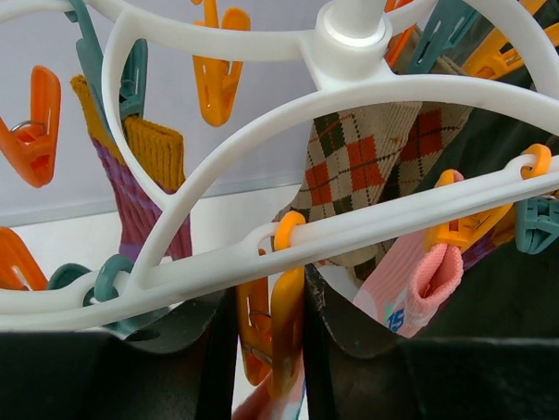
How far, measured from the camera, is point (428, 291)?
146 millimetres

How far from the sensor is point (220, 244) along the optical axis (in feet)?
2.024

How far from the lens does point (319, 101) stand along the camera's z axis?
0.110 meters

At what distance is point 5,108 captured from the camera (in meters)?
0.449

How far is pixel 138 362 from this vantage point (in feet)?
0.134

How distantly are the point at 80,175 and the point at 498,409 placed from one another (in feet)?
2.139

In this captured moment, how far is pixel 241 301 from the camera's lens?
0.113 metres

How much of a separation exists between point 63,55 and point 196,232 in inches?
12.68

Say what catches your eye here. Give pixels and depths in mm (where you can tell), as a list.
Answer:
- ring (381,225)
- argyle sock (363,160)
- orange clothespin (281,323): 109 mm
- pink-and-white sock (259,418): 123 mm

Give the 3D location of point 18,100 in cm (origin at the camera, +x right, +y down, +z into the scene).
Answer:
(-32.3, -13.5, 44.5)

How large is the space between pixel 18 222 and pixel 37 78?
577 mm

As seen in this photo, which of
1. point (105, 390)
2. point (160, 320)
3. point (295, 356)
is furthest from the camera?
point (295, 356)

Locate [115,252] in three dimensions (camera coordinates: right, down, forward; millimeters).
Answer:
(-273, 71, 599)

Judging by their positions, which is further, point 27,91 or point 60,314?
point 27,91

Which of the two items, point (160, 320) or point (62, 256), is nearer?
point (160, 320)

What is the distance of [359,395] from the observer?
0.171 ft

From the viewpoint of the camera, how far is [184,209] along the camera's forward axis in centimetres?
10.0

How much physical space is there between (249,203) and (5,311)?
0.572 metres
